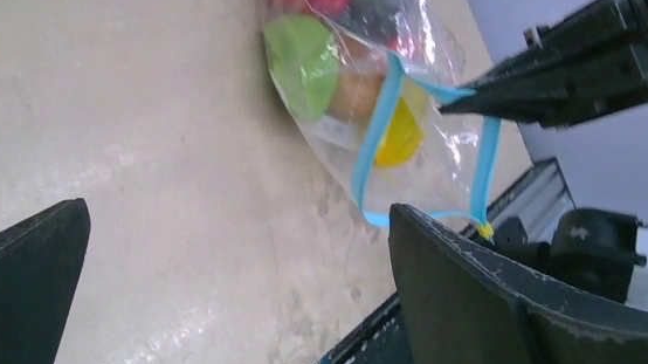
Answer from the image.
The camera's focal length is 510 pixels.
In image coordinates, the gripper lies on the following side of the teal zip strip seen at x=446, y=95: left.
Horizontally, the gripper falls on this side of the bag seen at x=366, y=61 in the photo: left
